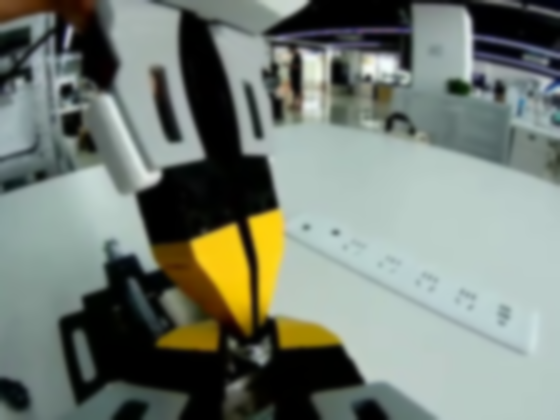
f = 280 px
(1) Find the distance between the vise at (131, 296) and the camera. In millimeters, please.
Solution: 161 mm.
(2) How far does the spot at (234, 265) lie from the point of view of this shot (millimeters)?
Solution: 95 mm.
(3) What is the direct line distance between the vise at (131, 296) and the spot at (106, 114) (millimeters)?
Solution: 137 mm.
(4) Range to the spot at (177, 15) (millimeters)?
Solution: 77 mm.
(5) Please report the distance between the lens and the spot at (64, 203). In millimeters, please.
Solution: 350 mm.
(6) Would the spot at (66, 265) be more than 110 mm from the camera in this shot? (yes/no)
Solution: Yes.
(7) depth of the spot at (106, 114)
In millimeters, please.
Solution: 65 mm.
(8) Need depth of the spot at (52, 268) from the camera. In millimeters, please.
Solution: 217 mm.
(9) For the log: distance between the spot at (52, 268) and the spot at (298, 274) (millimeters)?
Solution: 249 mm.
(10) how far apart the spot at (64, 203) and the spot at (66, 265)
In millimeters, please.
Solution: 184 mm.
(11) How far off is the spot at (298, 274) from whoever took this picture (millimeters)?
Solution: 246 mm.
